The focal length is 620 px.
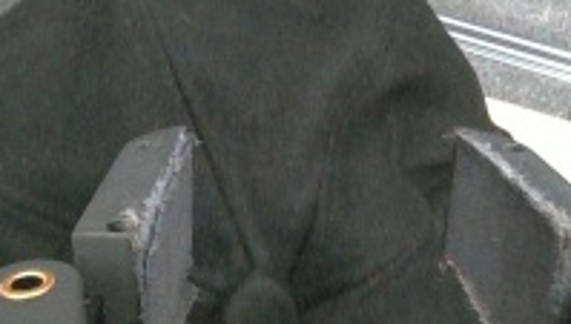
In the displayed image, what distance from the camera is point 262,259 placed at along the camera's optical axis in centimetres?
14.8

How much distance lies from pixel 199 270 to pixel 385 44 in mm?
80

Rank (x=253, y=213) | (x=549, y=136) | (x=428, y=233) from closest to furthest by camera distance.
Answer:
1. (x=253, y=213)
2. (x=428, y=233)
3. (x=549, y=136)

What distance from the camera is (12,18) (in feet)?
0.622

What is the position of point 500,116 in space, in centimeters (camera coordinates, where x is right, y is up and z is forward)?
(16.4, 3.5, 47.9)

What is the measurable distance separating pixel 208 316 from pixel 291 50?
7.1 centimetres

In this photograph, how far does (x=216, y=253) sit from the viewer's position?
5.88 inches

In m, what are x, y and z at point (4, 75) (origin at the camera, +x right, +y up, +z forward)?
(-0.080, 0.024, 0.172)

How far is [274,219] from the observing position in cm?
15.0

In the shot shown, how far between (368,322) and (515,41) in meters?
1.364

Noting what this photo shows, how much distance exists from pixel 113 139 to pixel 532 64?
135.0 cm

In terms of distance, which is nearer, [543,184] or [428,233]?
[543,184]

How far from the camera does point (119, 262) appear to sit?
7.3cm

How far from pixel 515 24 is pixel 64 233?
1438mm

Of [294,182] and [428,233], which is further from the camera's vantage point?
[428,233]

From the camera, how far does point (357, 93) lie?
16.5 centimetres

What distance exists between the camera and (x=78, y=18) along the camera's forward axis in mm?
175

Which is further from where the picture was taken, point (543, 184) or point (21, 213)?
point (21, 213)

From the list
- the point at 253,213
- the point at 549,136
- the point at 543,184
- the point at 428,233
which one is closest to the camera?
the point at 543,184

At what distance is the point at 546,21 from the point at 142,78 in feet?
4.759

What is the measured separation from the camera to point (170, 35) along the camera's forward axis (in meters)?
0.162

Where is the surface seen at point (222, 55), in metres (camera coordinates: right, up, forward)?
(-0.017, 0.028, 0.160)

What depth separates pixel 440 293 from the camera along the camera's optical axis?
172mm
